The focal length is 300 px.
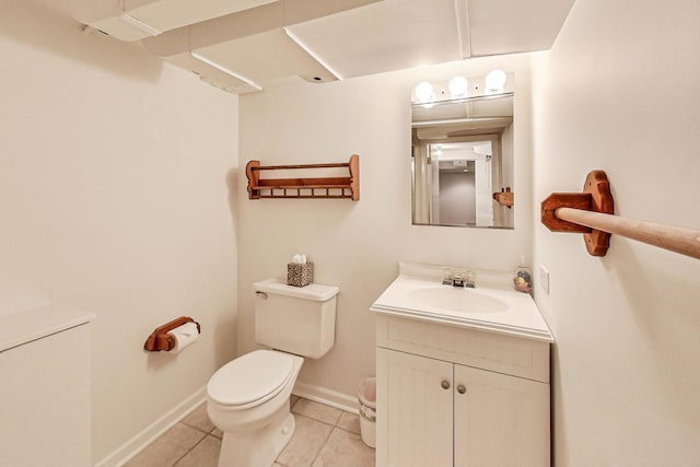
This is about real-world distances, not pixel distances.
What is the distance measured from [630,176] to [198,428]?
2249mm

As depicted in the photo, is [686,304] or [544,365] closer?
[686,304]

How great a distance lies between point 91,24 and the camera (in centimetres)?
113

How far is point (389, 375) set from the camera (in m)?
1.32

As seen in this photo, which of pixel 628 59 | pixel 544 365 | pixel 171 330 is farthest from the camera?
pixel 171 330

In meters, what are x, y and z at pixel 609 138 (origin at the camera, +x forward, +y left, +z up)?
(0.64, -0.56, 0.21)

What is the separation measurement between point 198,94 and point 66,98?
721 millimetres

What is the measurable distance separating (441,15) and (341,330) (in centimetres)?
170

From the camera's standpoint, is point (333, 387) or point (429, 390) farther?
point (333, 387)

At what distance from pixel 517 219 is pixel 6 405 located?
2.13m

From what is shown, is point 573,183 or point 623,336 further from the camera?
point 573,183

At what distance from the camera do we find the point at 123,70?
1.50 m

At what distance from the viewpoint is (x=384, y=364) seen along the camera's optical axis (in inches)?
52.4

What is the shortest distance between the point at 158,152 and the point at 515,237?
2.00 m

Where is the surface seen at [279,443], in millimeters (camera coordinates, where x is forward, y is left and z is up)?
(1603, 381, -1133)

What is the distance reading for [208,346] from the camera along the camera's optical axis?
6.68 feet

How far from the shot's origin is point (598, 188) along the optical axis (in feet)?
2.15

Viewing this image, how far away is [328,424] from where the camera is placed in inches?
71.0

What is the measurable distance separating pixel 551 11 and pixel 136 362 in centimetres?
235

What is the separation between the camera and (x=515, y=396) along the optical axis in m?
1.13

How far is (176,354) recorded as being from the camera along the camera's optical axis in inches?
71.3

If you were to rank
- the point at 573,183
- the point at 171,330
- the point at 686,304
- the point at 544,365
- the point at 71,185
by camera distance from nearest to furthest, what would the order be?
the point at 686,304 < the point at 573,183 < the point at 544,365 < the point at 71,185 < the point at 171,330

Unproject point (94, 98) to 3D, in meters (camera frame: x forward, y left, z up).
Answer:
(1.39, 1.20, 0.63)
